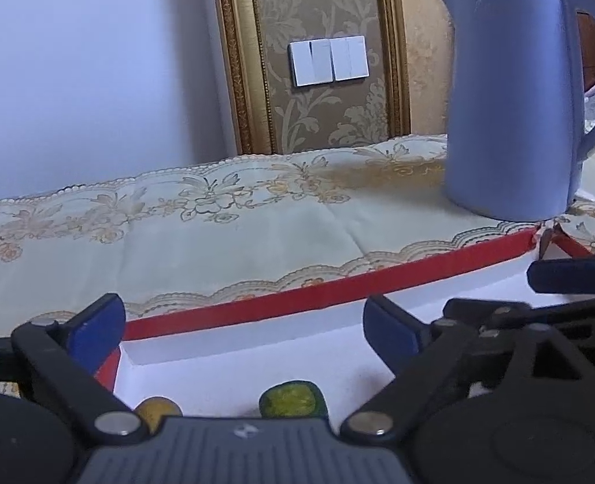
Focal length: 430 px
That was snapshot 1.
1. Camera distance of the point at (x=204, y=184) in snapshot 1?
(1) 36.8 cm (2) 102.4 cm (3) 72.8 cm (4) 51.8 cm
4
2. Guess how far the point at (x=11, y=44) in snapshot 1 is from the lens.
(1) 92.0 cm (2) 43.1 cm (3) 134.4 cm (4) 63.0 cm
4
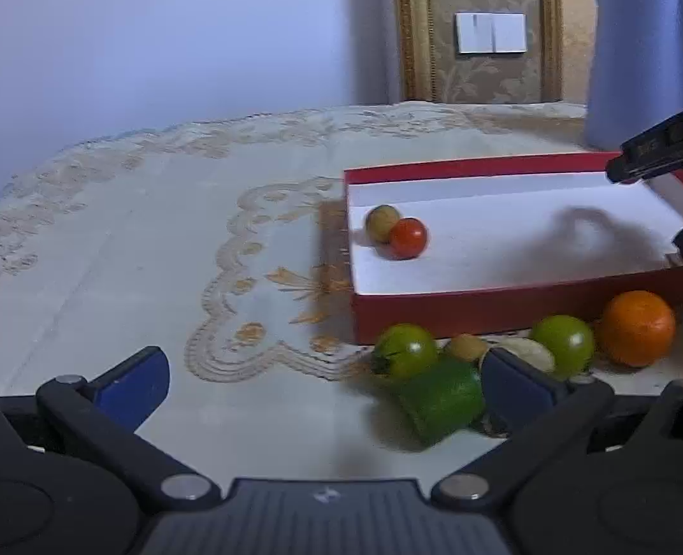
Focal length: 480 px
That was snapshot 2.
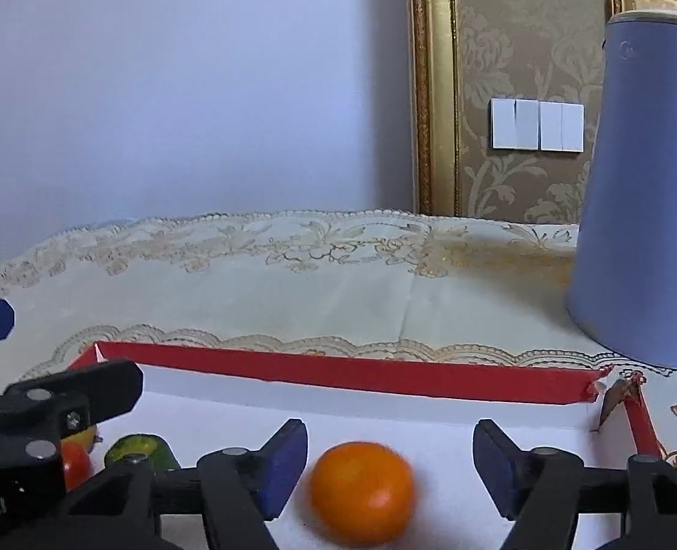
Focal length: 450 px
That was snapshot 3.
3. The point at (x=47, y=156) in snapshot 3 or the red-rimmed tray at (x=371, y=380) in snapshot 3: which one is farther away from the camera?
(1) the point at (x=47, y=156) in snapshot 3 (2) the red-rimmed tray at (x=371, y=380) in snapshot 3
1
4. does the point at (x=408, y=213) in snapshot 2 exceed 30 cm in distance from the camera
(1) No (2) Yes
2
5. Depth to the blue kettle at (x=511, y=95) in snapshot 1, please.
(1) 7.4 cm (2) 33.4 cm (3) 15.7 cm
2
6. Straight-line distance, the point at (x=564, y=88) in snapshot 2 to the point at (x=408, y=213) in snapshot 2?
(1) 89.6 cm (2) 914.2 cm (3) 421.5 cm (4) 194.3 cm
1
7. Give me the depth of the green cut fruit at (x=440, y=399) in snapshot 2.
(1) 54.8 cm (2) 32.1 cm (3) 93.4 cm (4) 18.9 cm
4
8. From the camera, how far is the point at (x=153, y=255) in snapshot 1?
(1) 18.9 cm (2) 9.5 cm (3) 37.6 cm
3
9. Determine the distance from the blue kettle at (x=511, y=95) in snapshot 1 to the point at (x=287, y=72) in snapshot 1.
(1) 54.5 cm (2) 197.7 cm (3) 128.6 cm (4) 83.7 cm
1
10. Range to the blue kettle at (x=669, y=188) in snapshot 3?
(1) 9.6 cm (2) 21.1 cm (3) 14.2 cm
2
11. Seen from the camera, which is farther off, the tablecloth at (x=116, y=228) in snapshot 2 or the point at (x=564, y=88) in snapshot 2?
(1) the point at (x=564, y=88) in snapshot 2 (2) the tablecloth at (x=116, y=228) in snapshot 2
1
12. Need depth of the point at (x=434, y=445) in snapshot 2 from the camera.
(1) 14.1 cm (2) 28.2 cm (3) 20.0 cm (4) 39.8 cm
3
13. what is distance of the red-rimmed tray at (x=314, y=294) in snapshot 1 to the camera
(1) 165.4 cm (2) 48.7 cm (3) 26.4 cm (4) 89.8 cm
3
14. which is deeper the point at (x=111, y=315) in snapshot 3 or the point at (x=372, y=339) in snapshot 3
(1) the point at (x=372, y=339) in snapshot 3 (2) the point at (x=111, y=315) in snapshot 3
2
